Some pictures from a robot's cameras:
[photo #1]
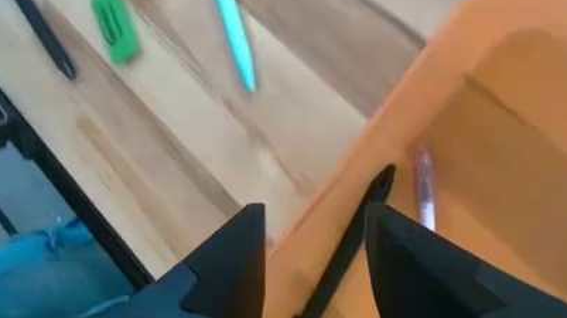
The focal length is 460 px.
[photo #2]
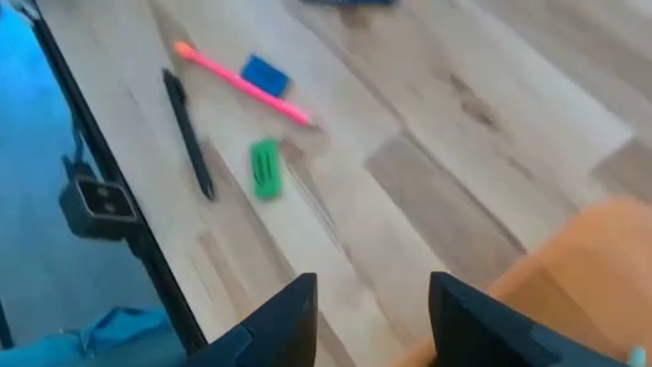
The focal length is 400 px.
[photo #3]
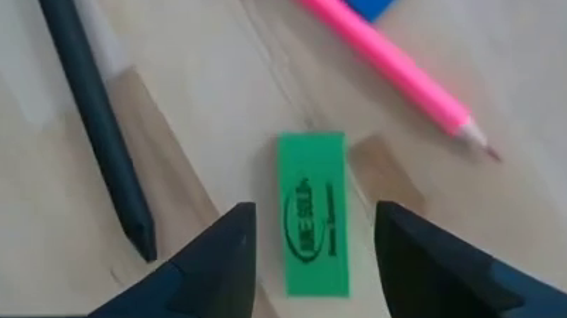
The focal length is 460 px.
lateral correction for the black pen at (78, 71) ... left
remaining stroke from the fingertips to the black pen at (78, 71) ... 0.045 metres
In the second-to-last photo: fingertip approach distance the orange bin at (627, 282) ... 0.095 metres
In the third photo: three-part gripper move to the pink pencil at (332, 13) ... 0.005 metres to the right, 0.045 metres up and 0.037 metres forward
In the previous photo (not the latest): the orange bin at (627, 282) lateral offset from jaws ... 0.147 metres to the right
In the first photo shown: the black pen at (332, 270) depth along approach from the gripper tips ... 0.100 metres
